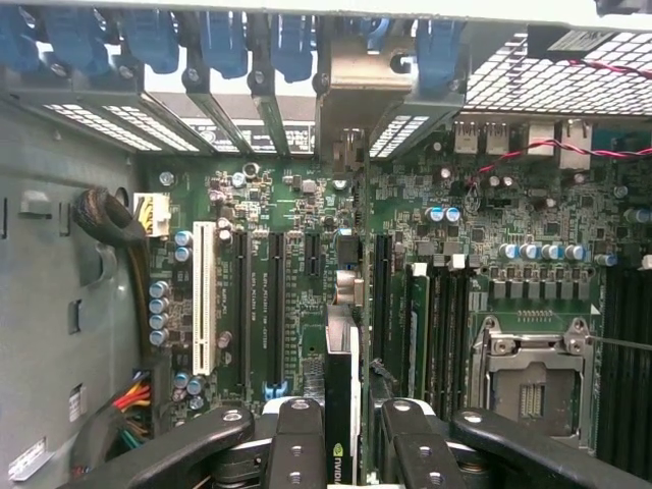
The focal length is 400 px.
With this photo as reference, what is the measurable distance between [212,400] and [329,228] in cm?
12.4

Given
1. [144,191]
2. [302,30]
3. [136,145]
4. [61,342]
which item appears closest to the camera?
[302,30]

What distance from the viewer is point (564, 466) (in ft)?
0.260

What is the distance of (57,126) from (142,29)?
0.076 metres

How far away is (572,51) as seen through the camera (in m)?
0.105

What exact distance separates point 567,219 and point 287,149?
0.172 m

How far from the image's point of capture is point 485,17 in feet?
0.279

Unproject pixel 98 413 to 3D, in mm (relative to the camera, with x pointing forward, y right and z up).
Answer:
(183, -104, -75)

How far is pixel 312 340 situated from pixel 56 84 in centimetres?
17.4

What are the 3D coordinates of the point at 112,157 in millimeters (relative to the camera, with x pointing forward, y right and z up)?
(203, -108, 47)

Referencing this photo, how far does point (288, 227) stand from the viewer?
235 millimetres

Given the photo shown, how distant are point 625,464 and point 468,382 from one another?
113mm

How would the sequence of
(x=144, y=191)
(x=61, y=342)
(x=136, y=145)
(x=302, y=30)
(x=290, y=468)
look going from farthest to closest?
(x=144, y=191)
(x=136, y=145)
(x=61, y=342)
(x=302, y=30)
(x=290, y=468)

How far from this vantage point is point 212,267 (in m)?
0.227

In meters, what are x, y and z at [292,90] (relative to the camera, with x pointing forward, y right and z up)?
(0.126, -0.010, 0.050)

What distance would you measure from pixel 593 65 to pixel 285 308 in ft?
0.595

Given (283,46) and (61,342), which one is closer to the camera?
(283,46)

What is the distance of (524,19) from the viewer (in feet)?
0.281

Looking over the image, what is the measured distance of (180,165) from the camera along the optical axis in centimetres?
23.1

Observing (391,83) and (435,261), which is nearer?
(391,83)

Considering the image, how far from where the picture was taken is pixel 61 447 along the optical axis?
166 mm

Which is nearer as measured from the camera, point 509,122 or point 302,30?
point 302,30

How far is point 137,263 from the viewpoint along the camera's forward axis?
0.223 metres
